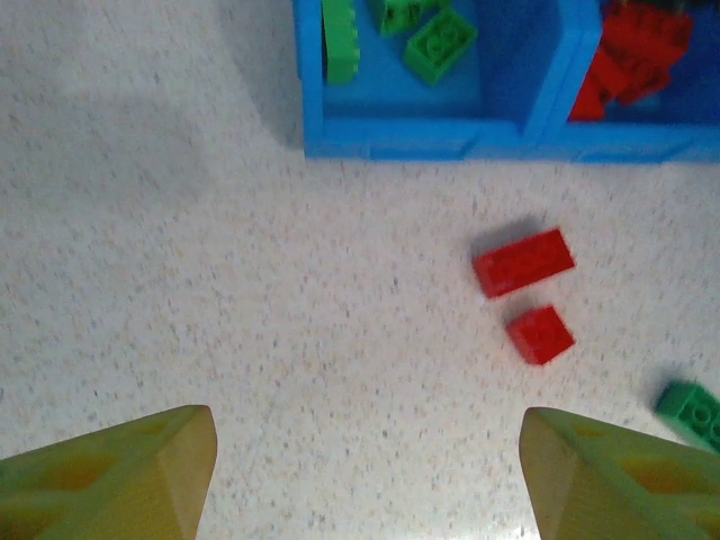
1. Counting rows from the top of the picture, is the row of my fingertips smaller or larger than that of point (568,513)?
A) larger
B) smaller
B
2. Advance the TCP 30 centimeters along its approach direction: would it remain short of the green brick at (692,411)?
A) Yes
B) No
B
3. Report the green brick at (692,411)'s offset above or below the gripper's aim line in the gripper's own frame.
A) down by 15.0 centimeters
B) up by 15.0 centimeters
A
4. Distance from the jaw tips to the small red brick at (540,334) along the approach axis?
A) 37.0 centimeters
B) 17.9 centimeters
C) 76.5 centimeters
B
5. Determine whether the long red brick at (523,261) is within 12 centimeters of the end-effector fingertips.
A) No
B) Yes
A
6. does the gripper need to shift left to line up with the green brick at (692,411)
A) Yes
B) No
B
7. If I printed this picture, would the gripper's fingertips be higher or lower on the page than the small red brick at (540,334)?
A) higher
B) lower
B
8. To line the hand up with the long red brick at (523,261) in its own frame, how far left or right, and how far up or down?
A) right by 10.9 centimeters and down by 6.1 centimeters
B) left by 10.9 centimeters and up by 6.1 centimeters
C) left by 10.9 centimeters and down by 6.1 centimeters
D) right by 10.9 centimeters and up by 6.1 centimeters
A
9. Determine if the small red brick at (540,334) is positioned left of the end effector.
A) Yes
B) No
B
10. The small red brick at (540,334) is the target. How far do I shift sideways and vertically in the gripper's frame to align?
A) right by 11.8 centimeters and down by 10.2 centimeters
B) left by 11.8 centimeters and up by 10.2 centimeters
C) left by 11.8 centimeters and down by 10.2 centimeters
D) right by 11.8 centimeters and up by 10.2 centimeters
A
